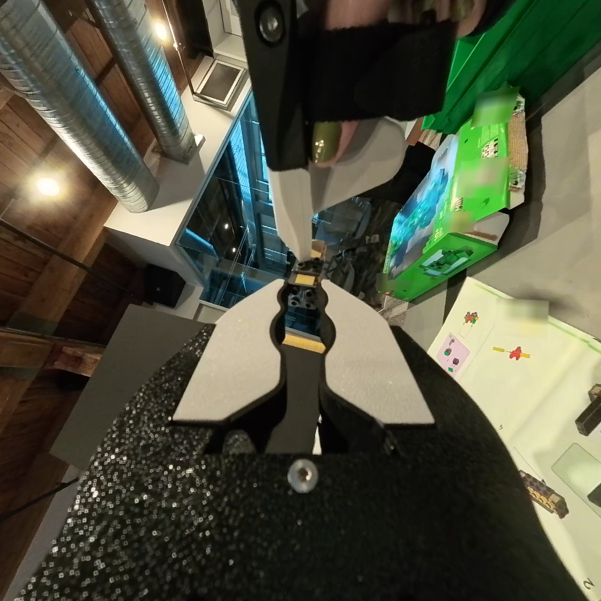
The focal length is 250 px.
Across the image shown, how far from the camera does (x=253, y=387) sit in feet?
0.23

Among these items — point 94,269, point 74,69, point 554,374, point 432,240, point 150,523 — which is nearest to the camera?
point 150,523

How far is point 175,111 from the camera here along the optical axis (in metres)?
2.61

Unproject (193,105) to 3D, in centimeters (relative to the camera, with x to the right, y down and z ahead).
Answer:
(-138.3, -252.1, 326.3)

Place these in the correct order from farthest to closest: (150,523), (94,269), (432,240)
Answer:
(94,269) → (432,240) → (150,523)

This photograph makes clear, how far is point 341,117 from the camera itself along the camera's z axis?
8.7 cm

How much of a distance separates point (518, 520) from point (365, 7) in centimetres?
12.9

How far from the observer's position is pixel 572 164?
0.29 m

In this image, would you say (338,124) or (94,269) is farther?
(94,269)

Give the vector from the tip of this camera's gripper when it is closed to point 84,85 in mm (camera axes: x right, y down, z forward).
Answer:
(-1537, -1515, 1647)

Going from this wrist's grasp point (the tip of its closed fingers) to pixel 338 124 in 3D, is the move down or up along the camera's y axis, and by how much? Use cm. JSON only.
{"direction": "up", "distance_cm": 5.5}

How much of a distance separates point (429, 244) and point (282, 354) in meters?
0.40

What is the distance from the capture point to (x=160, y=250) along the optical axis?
289.1cm

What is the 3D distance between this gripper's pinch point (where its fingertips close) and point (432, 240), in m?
0.34

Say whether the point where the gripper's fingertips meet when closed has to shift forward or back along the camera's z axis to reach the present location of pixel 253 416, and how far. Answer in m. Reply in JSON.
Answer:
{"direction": "back", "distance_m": 0.077}

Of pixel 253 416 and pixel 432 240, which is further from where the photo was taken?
pixel 432 240

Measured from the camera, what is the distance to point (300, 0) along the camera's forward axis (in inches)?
2.94

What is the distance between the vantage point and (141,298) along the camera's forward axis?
3747mm

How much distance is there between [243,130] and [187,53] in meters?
1.14

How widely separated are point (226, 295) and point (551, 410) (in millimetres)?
4291

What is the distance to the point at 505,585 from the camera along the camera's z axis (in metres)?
0.04

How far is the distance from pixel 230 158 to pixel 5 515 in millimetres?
5107

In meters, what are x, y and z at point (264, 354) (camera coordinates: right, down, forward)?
(-0.012, 0.018, 0.082)

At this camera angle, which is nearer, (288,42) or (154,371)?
(288,42)

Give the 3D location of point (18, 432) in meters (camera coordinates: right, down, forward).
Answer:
(-3.030, 1.423, 2.713)

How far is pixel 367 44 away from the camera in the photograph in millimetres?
76

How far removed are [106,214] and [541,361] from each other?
354.9cm
